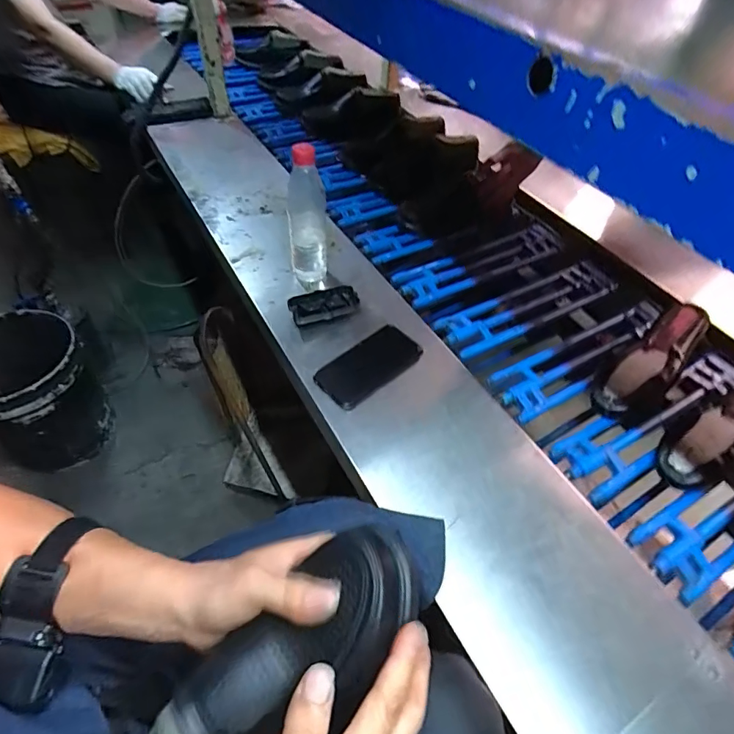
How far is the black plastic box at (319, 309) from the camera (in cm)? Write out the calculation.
Edges: (291, 313), (359, 298)
True size parallel to the image plane ≈ 11.3 cm
Size in the image = √((359 − 291)² + (313 − 298)²) = 70 px
Focal length ≈ 450 px
Depth = focal length × true size ÷ size in the image = 450 × 11.3 ÷ 70 = 72.6 cm
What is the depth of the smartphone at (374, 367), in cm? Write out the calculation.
Edges: (327, 395), (409, 337)
True size parallel to the image plane ≈ 14.9 cm
Size in the image = √((409 − 327)² + (395 − 337)²) = 100 px
Depth = focal length × true size ÷ size in the image = 450 × 14.9 ÷ 100 = 67.0 cm
